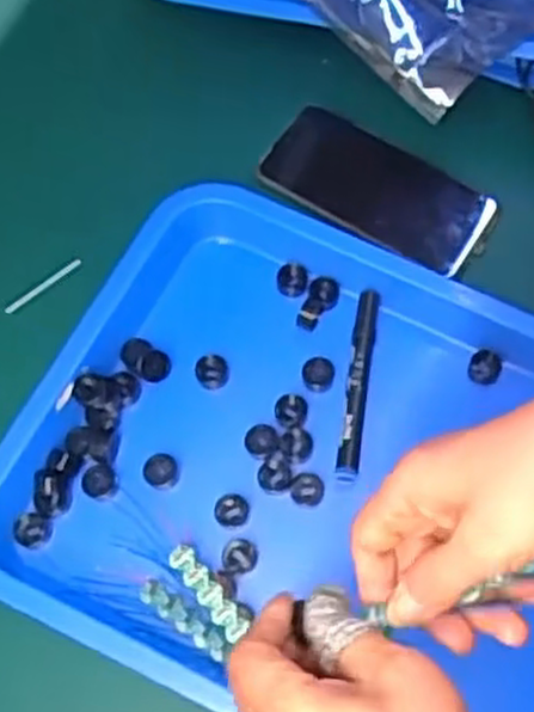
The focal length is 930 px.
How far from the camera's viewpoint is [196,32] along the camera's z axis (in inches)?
26.05

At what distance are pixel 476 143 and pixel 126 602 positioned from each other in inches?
15.42

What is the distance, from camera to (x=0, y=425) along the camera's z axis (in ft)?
2.13

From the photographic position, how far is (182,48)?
665 mm

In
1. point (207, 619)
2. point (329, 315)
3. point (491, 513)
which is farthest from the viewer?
point (329, 315)

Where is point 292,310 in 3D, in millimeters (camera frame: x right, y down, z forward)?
(18, -31, 627)

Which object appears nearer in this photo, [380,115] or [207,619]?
[207,619]

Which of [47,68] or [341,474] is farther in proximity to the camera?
[47,68]

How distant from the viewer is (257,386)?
602 mm

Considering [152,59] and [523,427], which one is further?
[152,59]

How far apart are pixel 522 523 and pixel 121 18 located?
0.47m

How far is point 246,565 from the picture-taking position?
1.837 ft

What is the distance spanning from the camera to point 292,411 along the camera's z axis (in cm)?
59.3

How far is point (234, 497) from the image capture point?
0.57 meters

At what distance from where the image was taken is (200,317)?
2.047 feet

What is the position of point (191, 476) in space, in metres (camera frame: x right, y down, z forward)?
(-0.046, 0.075, 0.580)

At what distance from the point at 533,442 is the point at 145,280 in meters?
0.35

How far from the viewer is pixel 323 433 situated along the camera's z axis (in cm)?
58.3

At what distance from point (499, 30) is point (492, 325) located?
20.6 cm

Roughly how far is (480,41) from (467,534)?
407mm

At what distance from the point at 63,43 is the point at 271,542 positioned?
1.194ft

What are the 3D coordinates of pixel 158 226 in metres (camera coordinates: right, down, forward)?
(-0.071, -0.086, 0.631)

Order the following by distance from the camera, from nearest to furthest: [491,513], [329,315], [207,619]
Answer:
[491,513]
[207,619]
[329,315]
